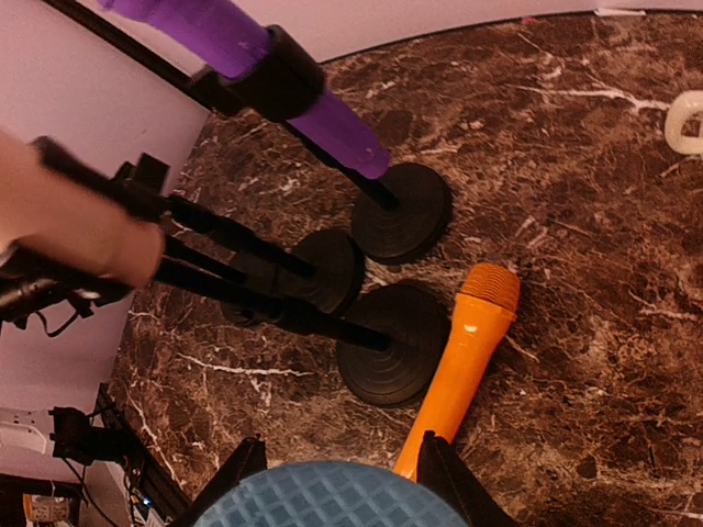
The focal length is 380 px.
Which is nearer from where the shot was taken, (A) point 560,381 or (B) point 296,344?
(A) point 560,381

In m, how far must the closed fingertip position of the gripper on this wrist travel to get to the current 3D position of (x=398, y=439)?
0.231

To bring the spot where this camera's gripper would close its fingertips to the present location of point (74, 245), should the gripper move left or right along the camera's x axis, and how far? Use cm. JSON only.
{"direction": "left", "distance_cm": 11.4}

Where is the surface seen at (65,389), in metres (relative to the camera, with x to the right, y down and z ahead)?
(-0.605, 0.272, 0.640)

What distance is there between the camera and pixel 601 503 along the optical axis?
18.4 centimetres

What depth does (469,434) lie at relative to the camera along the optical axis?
264 millimetres

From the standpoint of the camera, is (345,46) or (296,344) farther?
(345,46)

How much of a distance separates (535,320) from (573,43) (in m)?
0.309

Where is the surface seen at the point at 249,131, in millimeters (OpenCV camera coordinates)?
(-166, -242, 639)

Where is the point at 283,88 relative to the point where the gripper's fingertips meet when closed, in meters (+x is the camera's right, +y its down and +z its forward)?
(-0.030, -0.144, 0.087)

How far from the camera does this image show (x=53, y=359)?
0.620m

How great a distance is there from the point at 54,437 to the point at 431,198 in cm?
63.5

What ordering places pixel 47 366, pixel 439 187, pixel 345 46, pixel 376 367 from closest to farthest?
pixel 376 367 → pixel 439 187 → pixel 345 46 → pixel 47 366

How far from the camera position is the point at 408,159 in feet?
1.302

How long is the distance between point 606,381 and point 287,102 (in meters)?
0.280

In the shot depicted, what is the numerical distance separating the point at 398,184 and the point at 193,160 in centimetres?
55.4

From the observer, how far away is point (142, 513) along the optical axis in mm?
474

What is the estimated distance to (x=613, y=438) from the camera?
19.8cm

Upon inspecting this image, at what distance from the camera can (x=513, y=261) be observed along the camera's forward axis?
0.291 meters

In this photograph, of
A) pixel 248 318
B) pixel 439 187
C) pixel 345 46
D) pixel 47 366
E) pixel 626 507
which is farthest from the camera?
pixel 47 366

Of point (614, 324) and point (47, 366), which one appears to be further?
point (47, 366)

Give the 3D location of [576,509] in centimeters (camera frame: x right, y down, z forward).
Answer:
(16.7, 17.5, 19.3)

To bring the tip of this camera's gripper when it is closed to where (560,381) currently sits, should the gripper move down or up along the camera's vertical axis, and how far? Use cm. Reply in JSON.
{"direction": "down", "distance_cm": 3.4}

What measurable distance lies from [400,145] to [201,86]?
25.1 centimetres

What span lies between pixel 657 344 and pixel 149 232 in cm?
32.7

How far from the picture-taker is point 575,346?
23.9cm

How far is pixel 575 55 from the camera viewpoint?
0.306 meters
